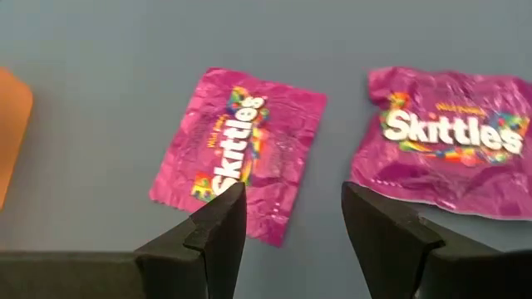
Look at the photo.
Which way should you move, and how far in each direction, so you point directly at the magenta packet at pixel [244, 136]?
left 0.022 m; up 0.015 m
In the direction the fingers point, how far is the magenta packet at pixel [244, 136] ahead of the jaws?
0.038 m
